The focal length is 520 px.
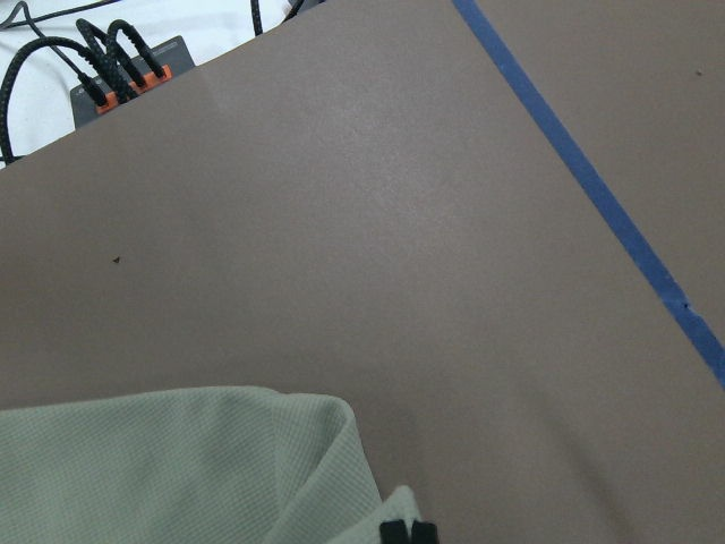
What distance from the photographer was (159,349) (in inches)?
9.42

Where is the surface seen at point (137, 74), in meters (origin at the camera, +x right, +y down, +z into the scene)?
(-0.153, -0.133, 0.355)

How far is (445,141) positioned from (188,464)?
188 mm

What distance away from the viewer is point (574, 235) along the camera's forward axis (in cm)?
23.7

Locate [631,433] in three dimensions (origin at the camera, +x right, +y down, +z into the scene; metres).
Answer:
(0.109, 0.066, 0.213)

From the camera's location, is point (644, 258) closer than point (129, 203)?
Yes

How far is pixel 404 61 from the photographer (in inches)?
10.60

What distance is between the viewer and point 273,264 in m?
0.246

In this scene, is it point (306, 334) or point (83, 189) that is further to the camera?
point (83, 189)

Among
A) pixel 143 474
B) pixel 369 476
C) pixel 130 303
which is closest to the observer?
pixel 369 476

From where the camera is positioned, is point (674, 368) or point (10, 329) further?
point (10, 329)

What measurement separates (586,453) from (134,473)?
0.622 feet

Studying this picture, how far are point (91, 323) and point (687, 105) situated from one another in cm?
30.0

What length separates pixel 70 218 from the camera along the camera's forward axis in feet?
0.860

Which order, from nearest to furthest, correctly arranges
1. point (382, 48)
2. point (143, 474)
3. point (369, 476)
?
1. point (369, 476)
2. point (143, 474)
3. point (382, 48)

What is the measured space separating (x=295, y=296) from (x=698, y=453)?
17.9cm

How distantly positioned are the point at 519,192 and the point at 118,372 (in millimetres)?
202

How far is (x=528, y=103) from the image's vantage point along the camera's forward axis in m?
0.256

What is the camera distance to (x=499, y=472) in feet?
0.700

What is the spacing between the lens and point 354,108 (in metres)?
0.265

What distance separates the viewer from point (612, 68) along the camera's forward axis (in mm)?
257

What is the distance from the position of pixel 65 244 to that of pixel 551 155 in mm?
240

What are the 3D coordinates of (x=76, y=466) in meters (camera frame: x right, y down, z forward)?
(-0.126, 0.086, 0.228)
